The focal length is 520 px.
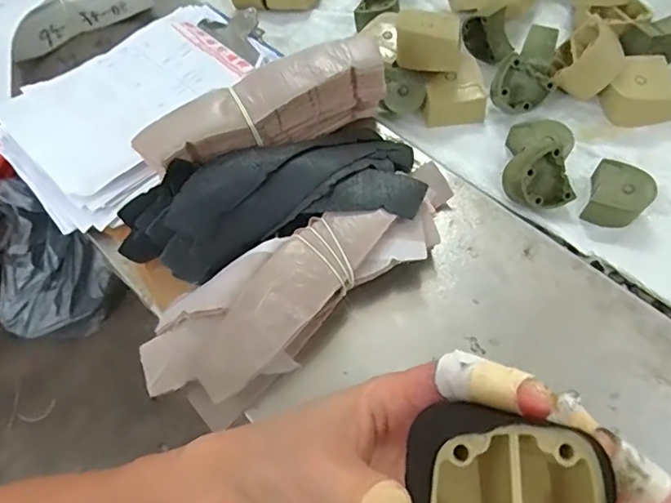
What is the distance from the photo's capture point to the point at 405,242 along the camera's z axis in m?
0.343

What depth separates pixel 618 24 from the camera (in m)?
0.456

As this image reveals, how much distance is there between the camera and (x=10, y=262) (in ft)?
3.573

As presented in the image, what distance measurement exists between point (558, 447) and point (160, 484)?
18.0cm

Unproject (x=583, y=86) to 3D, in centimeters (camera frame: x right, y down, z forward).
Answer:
(20.7, -13.8, 43.2)

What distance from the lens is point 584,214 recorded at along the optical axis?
1.274ft

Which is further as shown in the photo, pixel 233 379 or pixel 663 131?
pixel 663 131

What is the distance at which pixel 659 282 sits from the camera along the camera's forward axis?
0.359 metres

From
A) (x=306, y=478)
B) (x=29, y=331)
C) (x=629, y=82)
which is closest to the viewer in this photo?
(x=306, y=478)

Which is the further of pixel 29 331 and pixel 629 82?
pixel 29 331

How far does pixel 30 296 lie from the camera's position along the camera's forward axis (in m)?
1.090

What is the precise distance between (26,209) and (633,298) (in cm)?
116.5

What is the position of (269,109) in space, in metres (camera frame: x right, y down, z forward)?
(-0.045, -0.098, 0.356)

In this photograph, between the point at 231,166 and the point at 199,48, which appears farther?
the point at 199,48

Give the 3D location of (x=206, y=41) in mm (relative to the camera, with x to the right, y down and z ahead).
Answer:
(-120, -195, 480)

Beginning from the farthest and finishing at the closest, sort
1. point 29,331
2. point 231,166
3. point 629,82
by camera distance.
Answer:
point 29,331 > point 629,82 > point 231,166

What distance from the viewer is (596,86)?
428mm

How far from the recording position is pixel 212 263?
1.154 ft

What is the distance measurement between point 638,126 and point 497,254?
0.190 meters

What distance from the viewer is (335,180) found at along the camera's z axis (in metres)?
0.354

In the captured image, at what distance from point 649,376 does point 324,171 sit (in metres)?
0.243

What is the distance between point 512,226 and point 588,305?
0.076 metres

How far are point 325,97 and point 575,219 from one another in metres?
0.211
